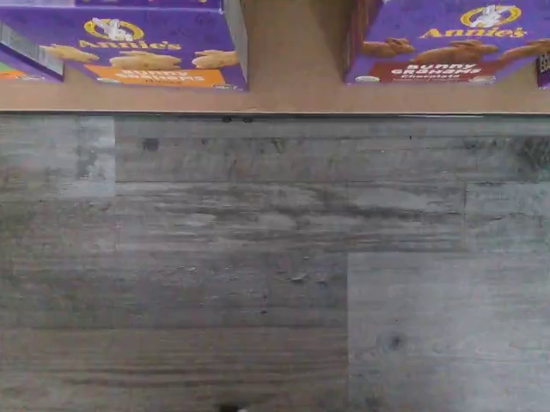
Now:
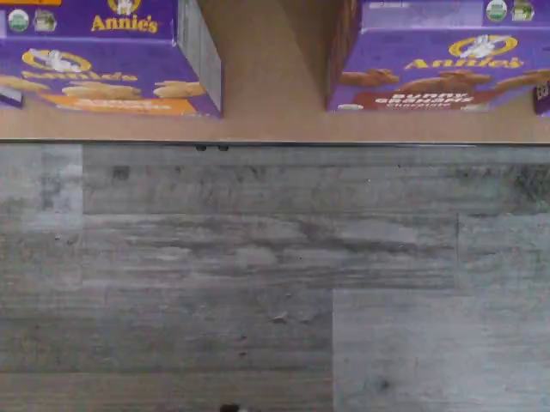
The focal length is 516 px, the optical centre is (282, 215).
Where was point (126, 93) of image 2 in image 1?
[167, 63]
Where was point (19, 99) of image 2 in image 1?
[61, 72]
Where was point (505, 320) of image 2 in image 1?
[509, 281]
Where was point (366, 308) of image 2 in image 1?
[379, 270]
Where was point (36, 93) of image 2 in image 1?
[84, 65]
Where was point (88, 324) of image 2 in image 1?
[121, 285]
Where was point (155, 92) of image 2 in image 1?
[193, 61]
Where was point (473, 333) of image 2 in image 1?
[478, 293]
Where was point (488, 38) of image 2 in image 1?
[495, 7]
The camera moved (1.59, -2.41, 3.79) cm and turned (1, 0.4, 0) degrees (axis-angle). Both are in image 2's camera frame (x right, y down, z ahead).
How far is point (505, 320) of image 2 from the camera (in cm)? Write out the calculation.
In image 1: (509, 281)
Lens distortion: small
Corrected for the turn = (509, 281) rotated by (-1, -0.4, 0) degrees = (505, 290)
Disparity in y = 290 - 320 = -30 px
Pixels from centre = 290 - 215 = 75 px
Depth = (focal length * move down - pixels from centre * move ahead) / disparity = (516 * (-2.41) - 75 * 3.79) / (-30) = (-1243.56 - 284.25) / (-30) = -1527.81 / (-30) = 50.9 cm
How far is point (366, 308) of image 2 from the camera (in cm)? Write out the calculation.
In image 1: (379, 270)
Lens distortion: small
Corrected for the turn = (379, 270) rotated by (-1, -0.4, 0) degrees = (375, 279)
Disparity in y = 279 - 308 = -29 px
Pixels from centre = 279 - 215 = 64 px
Depth = (focal length * move down - pixels from centre * move ahead) / disparity = (516 * (-2.41) - 64 * 3.79) / (-29) = (-1243.56 - 242.56) / (-29) = -1486.12 / (-29) = 51.2 cm
